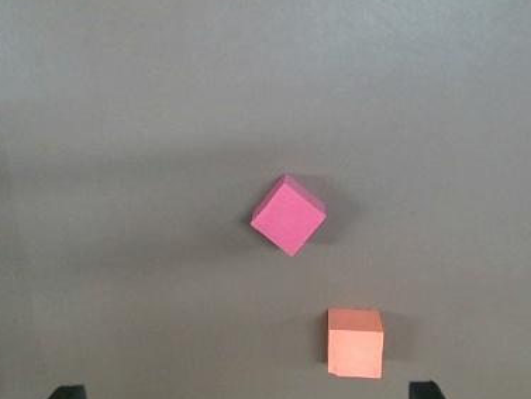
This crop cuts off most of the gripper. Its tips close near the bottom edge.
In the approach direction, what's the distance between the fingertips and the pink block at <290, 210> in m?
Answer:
0.427 meters.
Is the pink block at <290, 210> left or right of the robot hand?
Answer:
The pink block at <290, 210>? right.
